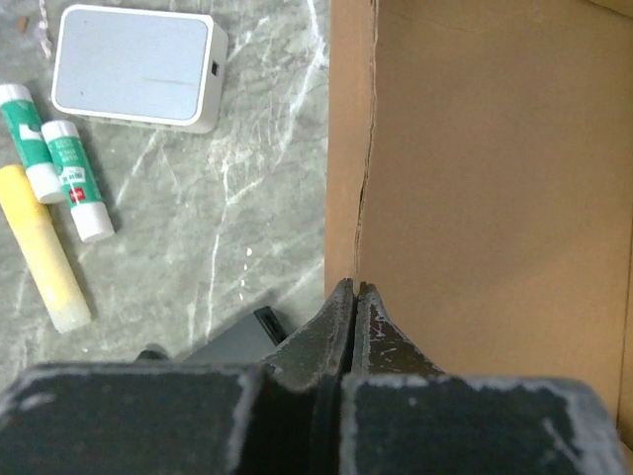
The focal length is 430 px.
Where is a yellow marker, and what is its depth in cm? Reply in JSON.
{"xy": [28, 217], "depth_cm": 28.0}
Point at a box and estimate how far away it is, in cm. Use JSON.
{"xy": [563, 178], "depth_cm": 22.8}
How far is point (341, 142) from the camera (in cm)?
17.5
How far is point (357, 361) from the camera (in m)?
0.081
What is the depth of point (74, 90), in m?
0.271
